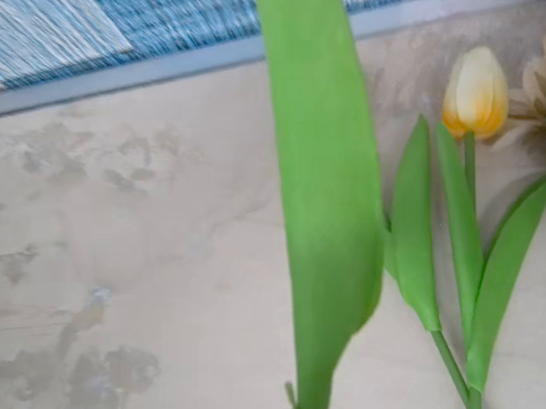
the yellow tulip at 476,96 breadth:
0.03m
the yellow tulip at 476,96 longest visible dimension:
0.04m
